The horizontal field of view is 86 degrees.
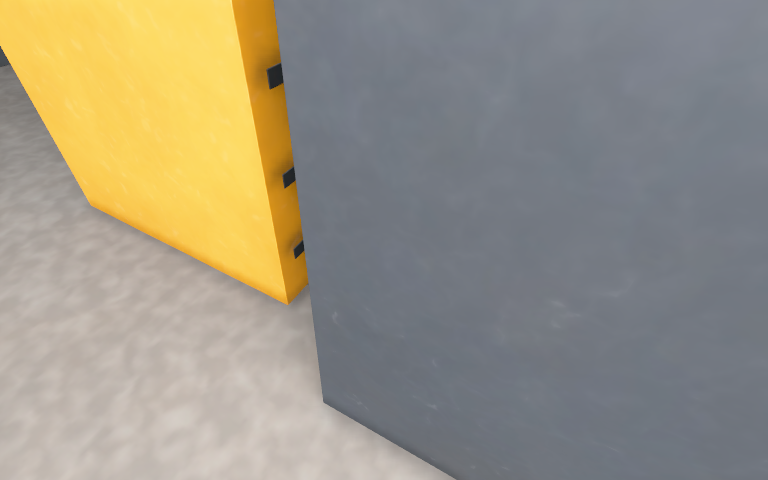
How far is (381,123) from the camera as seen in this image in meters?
0.337

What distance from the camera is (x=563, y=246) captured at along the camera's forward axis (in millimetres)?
324

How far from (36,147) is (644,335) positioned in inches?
69.54

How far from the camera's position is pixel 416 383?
568mm

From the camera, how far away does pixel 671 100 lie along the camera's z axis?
233mm

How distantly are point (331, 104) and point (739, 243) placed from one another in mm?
308

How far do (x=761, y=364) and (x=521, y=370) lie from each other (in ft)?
0.643

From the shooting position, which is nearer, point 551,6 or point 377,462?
point 551,6

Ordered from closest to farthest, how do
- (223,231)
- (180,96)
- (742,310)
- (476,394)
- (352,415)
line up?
(742,310) < (476,394) < (180,96) < (352,415) < (223,231)

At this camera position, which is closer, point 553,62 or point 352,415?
point 553,62

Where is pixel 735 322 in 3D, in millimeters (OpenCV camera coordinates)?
(250, 59, 293)

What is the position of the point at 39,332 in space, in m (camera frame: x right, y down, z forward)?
(-0.729, 0.196, 0.871)

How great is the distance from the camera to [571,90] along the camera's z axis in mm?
254

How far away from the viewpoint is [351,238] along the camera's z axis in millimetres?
446

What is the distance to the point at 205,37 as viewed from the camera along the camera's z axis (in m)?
0.578

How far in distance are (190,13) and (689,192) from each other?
0.618 metres

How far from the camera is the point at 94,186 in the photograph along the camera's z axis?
3.540ft

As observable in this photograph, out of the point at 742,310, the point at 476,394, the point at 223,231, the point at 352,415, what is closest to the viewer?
the point at 742,310

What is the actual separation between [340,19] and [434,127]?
4.08 inches

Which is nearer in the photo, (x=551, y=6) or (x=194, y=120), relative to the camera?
(x=551, y=6)

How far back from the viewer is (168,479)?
2.241 ft

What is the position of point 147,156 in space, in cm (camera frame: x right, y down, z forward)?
(-49.0, -17.3, 85.3)

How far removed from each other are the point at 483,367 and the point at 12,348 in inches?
37.49
